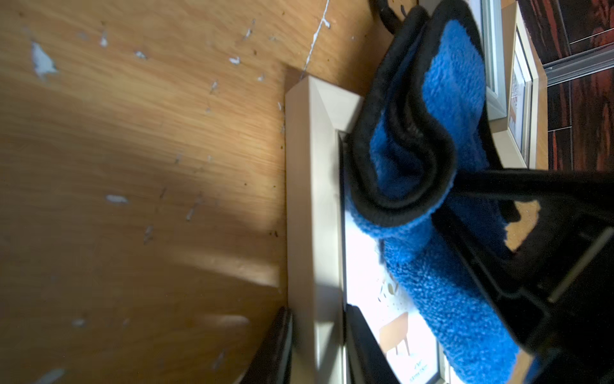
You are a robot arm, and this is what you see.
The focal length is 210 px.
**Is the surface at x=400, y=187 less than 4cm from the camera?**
no

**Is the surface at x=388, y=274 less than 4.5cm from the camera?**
no

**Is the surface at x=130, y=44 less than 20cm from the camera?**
yes

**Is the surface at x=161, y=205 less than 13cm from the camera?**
yes

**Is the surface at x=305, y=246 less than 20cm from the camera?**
yes

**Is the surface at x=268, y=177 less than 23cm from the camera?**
yes

